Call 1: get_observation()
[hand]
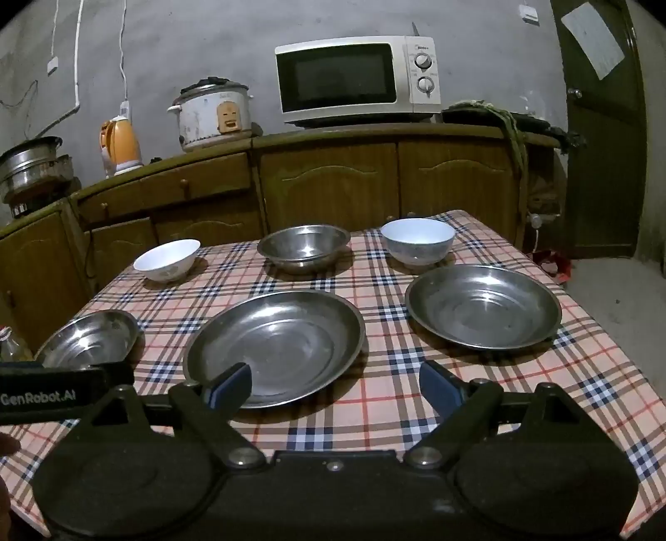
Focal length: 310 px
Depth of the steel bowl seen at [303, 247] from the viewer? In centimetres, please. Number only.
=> 61.0
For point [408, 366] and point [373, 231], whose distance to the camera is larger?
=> point [373, 231]
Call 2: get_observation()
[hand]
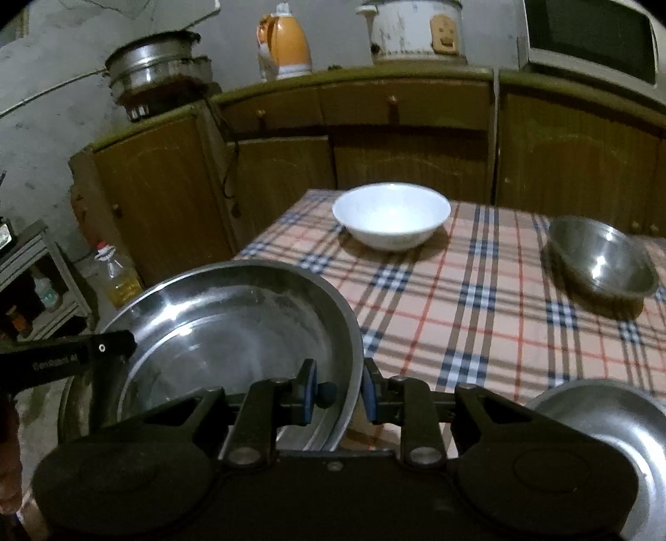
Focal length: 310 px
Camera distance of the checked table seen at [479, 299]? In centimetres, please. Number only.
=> 30.9
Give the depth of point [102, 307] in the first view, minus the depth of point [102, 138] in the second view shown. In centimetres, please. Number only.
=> -21.4
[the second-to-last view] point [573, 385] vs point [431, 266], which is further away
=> point [431, 266]
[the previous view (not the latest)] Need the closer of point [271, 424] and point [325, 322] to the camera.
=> point [271, 424]
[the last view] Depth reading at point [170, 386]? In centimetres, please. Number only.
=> 19.3
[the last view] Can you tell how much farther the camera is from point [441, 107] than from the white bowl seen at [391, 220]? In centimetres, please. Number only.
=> 8.3
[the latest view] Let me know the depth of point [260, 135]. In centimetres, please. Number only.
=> 78.3
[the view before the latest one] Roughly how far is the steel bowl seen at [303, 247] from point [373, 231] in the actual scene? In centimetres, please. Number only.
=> 17.9
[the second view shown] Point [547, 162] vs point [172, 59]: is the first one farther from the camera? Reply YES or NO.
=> NO
